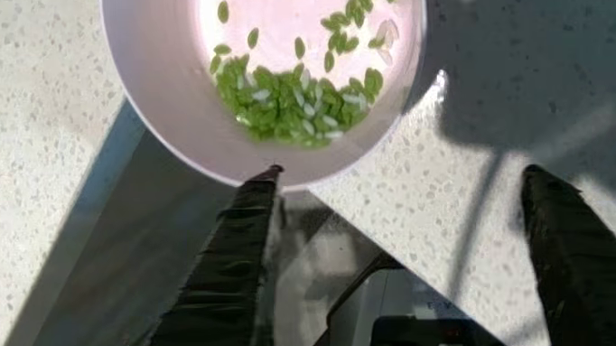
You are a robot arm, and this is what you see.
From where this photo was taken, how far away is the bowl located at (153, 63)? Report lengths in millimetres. Maybe 230 mm.
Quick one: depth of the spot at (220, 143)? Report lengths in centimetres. Around 23.6 cm.
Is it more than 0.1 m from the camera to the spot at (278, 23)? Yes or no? Yes.
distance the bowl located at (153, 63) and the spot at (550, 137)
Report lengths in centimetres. Roughly 15.7 cm.
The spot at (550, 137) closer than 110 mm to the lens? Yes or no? No.
